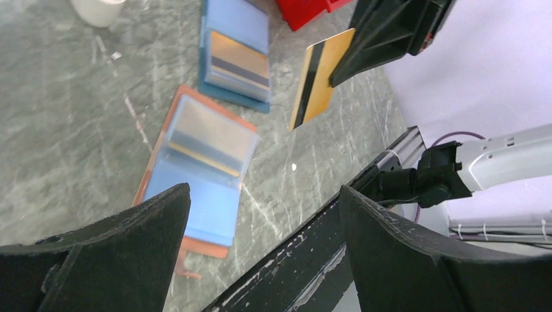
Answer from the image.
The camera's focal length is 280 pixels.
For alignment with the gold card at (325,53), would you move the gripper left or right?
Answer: Right, that's it.
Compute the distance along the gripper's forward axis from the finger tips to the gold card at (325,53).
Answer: The gold card at (325,53): 11.2 centimetres.
